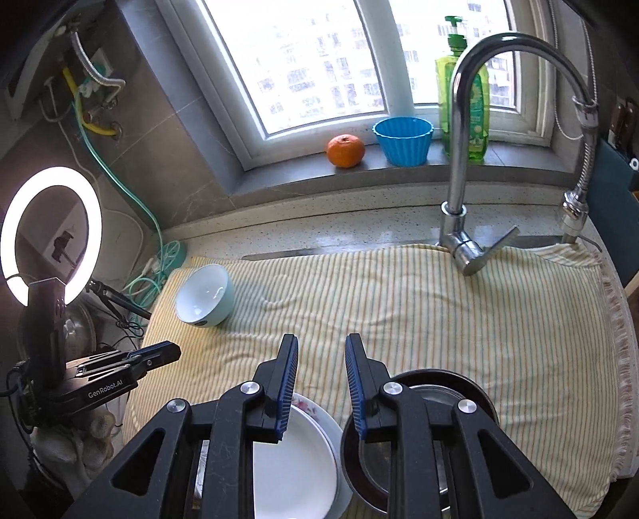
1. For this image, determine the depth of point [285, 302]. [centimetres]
Approximately 36.9 centimetres.
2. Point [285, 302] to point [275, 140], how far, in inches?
It comes to 15.4 inches.
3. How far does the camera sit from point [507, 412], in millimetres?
Estimated at 194 millimetres.
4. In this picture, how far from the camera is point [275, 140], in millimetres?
The camera is 513 millimetres from point [275, 140].
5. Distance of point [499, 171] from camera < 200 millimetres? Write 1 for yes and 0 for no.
0
